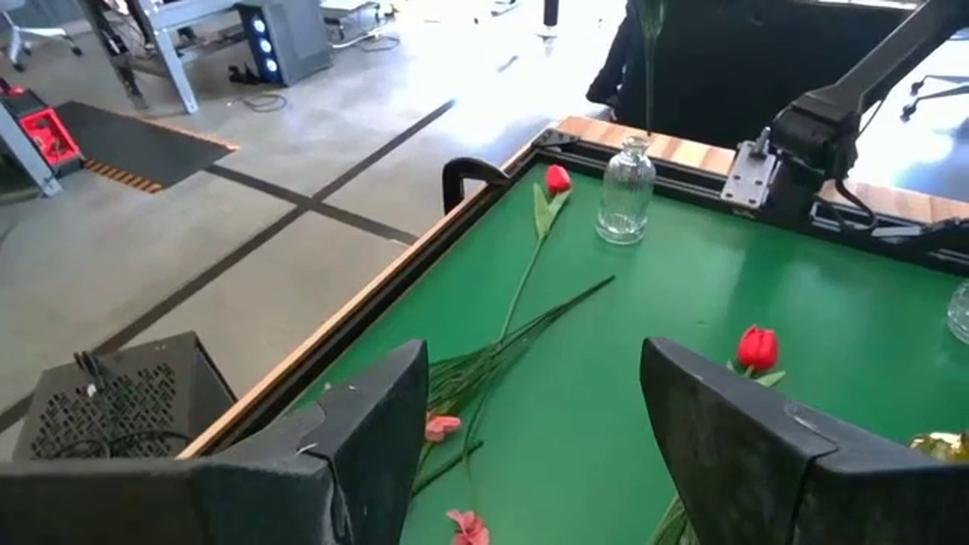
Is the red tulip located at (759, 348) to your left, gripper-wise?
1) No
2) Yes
1

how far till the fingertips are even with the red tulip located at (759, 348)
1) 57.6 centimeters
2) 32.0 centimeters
2

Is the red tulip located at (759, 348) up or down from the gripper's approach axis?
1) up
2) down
2

